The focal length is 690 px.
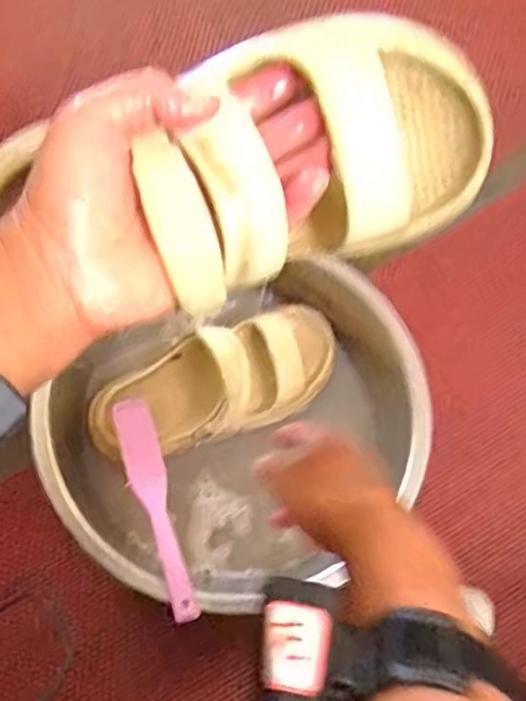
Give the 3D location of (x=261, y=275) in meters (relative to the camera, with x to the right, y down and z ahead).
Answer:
(-0.002, -0.035, 0.341)

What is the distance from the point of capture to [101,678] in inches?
26.37

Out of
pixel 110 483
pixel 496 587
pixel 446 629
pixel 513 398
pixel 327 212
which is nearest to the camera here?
pixel 446 629

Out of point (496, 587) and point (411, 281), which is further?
point (411, 281)

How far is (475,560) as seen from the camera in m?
0.755

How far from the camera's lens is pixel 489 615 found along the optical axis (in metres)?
0.695

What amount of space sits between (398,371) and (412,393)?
1.01 inches

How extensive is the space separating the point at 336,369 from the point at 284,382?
63mm

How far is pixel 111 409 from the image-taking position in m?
0.676

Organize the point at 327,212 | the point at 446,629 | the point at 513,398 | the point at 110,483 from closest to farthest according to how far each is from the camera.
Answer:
1. the point at 446,629
2. the point at 327,212
3. the point at 110,483
4. the point at 513,398

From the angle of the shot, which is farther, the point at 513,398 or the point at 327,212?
the point at 513,398

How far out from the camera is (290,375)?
2.329ft

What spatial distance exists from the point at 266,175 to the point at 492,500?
58.8cm

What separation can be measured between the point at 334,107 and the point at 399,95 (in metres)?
0.046

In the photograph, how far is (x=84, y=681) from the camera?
66.6 centimetres

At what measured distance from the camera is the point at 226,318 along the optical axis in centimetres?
77.4

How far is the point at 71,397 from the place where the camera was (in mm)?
720

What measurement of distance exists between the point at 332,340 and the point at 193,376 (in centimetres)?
15.0

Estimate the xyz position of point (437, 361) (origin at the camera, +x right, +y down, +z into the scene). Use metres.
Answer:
(0.202, 0.016, 0.830)

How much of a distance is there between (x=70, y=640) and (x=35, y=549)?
0.341ft

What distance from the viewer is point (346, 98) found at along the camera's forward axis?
1.126 ft

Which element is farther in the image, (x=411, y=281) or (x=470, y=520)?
(x=411, y=281)

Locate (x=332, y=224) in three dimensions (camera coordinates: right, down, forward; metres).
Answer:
(0.036, -0.065, 0.377)
